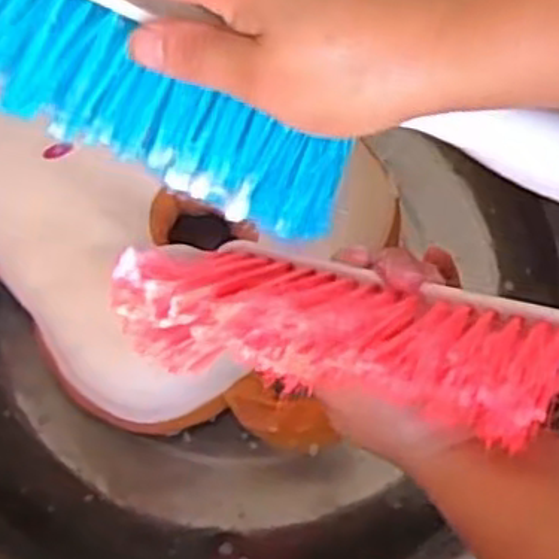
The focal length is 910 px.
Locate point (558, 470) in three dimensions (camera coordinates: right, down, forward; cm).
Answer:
(10.1, 6.9, 33.3)

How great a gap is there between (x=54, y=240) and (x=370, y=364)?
1.076ft

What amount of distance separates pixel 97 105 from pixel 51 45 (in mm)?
28

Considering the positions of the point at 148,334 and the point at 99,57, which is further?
the point at 148,334

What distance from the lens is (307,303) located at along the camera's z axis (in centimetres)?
36.5

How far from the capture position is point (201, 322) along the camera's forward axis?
0.377 metres

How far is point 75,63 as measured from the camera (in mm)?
341

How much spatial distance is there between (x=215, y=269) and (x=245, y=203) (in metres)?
0.058

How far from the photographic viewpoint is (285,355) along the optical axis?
36.1 centimetres

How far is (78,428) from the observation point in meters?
0.665

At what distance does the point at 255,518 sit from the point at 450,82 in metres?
0.416

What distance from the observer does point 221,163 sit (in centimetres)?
34.6

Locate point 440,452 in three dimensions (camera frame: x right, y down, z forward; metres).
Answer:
(0.062, 0.066, 0.355)

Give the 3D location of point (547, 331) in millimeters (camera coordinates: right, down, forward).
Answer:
(106, 21, 357)

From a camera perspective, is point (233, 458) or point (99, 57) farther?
point (233, 458)

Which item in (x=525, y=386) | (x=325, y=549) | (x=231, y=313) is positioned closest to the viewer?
(x=525, y=386)

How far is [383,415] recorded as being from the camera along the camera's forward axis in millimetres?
362

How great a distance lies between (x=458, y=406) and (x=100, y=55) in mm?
184

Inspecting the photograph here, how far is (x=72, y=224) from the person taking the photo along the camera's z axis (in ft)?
2.015

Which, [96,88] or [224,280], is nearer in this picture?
[96,88]

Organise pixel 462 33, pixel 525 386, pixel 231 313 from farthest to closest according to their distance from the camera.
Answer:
pixel 231 313 → pixel 525 386 → pixel 462 33

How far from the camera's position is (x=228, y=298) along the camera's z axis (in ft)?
1.242

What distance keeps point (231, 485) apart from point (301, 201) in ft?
1.131
